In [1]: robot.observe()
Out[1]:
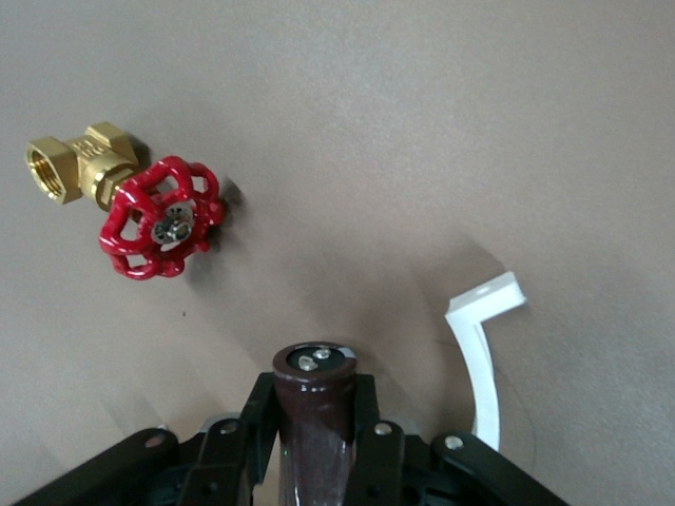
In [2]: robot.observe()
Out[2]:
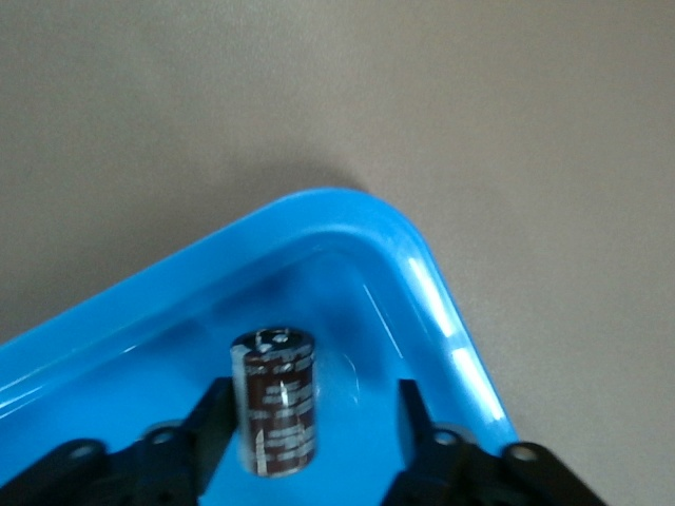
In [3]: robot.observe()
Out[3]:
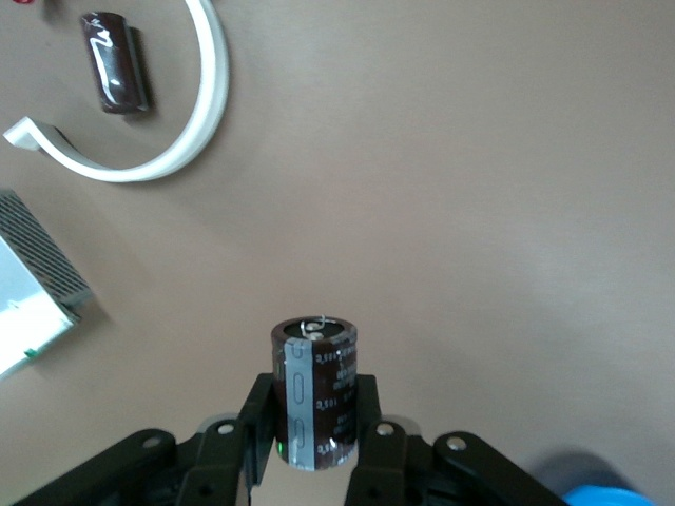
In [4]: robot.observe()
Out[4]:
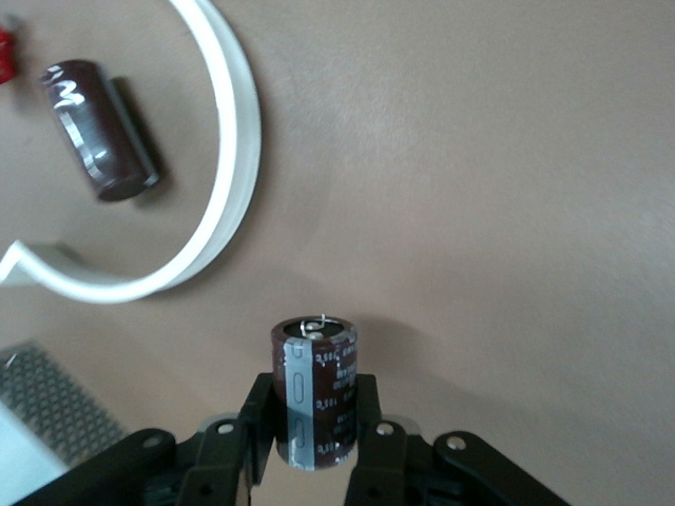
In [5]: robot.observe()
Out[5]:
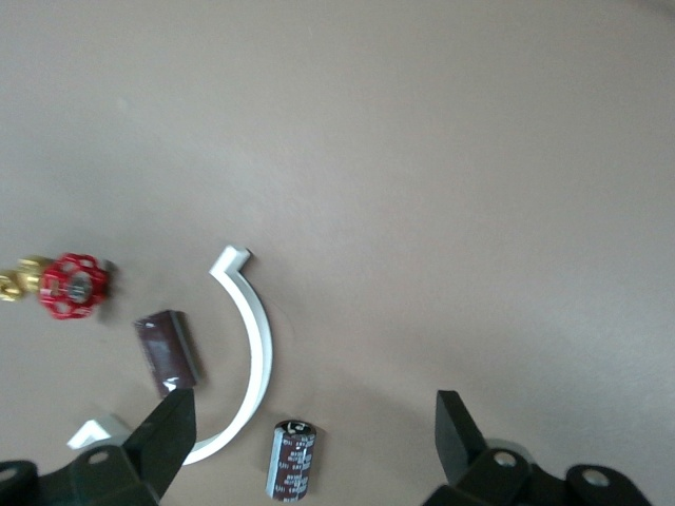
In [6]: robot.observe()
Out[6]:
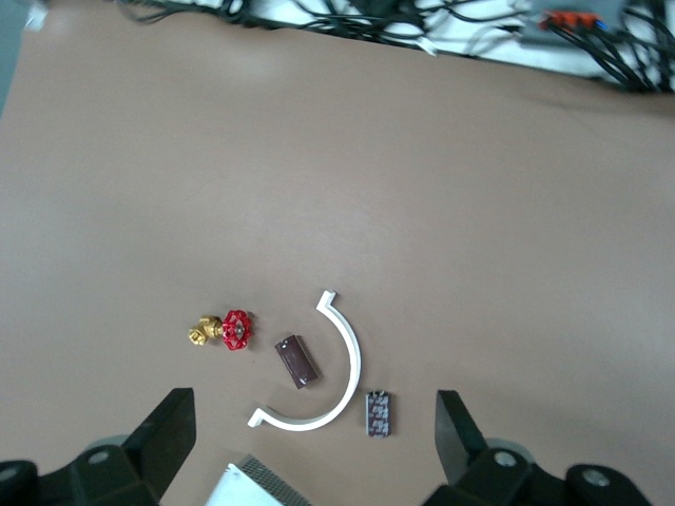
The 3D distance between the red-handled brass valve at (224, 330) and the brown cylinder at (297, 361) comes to 98 millimeters.
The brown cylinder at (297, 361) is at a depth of 501 millimeters.
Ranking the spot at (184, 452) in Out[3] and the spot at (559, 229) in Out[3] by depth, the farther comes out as the spot at (559, 229) in Out[3].
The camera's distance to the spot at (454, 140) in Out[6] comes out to 495 millimeters.
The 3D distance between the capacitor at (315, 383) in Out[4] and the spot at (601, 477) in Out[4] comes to 140 millimeters.
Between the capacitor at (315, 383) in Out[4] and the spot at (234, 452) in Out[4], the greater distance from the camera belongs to the capacitor at (315, 383) in Out[4].
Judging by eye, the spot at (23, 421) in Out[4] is 213 millimeters from the camera.
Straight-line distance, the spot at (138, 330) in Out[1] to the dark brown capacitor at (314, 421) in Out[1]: 110 millimeters.
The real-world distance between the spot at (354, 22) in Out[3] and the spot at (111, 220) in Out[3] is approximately 242 millimeters.
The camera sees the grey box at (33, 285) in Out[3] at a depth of 309 millimeters.
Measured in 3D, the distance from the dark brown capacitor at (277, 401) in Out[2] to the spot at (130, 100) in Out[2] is 118 millimeters.
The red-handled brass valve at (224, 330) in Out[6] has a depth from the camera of 502 millimeters.
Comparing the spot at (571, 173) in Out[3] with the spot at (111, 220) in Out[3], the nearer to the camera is the spot at (571, 173) in Out[3].
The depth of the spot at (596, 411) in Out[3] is 318 millimeters.
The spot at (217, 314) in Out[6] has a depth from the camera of 559 millimeters.
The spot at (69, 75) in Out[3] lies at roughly 311 millimeters from the camera.
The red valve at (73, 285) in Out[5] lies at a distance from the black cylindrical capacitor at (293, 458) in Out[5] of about 206 millimeters.
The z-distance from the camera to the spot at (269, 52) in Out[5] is 321 millimeters.
